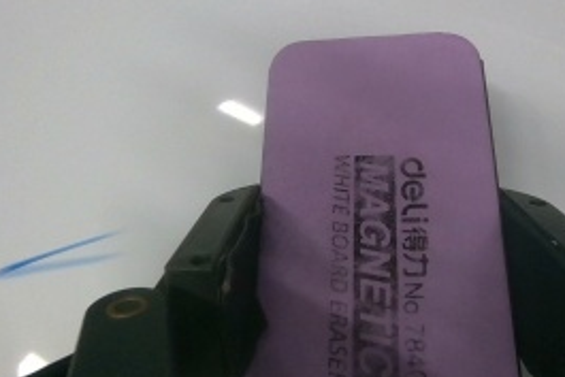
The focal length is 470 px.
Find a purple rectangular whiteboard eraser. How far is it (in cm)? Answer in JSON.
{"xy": [382, 375], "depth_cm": 7.7}
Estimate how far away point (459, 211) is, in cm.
8.3
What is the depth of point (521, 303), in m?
0.079
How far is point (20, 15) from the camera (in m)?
0.166
